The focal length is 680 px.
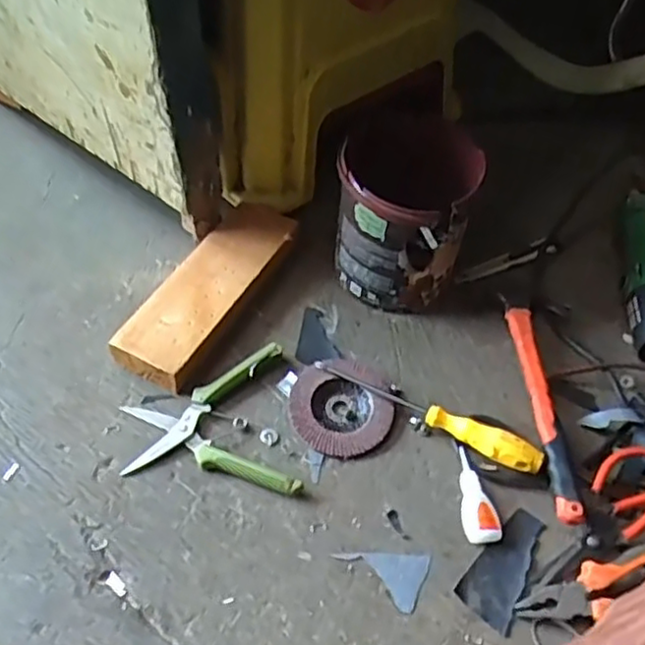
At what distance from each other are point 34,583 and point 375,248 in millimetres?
411

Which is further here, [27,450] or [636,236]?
[636,236]

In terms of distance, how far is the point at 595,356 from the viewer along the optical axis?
706 mm

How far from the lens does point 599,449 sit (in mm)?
653

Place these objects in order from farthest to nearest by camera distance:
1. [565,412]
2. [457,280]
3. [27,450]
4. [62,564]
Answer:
[457,280] > [565,412] > [27,450] > [62,564]

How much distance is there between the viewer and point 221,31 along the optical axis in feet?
2.180

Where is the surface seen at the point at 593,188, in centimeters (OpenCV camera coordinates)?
(31.9, -15.8, 80.4)

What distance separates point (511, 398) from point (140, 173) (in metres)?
0.452

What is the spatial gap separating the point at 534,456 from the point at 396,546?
0.147 meters

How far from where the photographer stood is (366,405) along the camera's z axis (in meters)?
0.649

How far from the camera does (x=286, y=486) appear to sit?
0.588 meters

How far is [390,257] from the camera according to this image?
0.663 m

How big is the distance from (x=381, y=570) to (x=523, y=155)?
24.72 inches

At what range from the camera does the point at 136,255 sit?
0.753 metres

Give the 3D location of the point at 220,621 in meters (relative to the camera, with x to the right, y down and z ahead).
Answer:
(-0.079, 0.233, 0.532)

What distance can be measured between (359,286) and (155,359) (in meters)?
0.223

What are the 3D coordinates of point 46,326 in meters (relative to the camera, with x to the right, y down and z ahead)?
(-0.279, 0.004, 0.691)

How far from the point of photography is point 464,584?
563 millimetres

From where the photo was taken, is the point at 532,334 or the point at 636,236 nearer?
the point at 532,334

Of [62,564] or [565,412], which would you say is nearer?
[62,564]

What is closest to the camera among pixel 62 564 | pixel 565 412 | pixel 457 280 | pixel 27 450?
pixel 62 564

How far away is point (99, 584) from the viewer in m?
0.543

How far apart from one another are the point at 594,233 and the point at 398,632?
509mm
